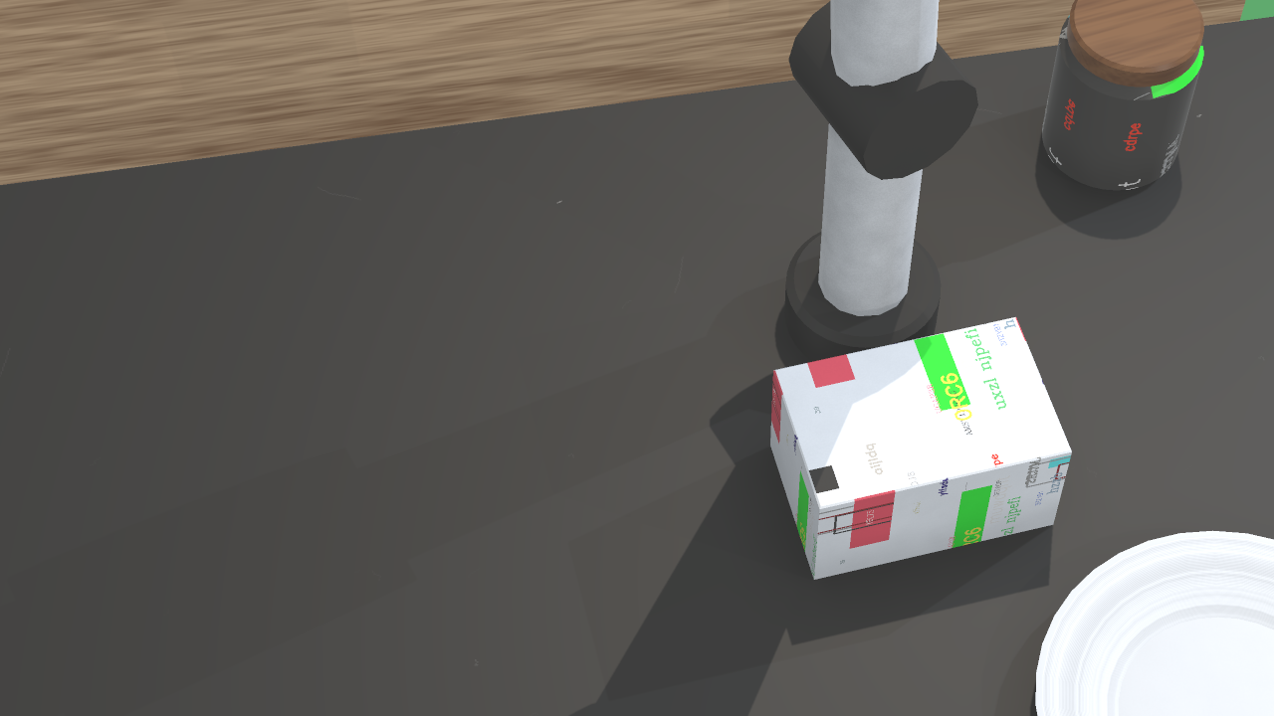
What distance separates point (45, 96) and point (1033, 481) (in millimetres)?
665

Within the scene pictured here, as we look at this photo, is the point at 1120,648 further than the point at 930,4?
Yes

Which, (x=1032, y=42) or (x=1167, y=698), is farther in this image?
(x=1032, y=42)

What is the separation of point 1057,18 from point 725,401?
0.441 m

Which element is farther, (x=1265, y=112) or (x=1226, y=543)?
(x=1265, y=112)

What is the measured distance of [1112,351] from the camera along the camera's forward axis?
1.159m

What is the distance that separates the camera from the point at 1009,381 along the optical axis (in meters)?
1.067

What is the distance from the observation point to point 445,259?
120.5 centimetres

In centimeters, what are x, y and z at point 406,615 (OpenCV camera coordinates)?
(-11.2, 12.5, 108.6)

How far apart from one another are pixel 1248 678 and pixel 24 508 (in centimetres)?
60.7

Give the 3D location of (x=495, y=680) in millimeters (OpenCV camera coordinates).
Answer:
(-68, 154, 1065)

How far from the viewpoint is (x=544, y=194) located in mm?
1228

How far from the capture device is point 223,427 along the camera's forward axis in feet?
3.771

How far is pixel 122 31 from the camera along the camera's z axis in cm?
132.5

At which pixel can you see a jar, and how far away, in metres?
(1122, 89), 1.148 metres

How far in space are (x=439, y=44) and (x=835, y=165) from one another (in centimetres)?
40.3

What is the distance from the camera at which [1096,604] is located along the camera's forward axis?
41.83 inches

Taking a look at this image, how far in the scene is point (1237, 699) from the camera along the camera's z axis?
3.426 ft
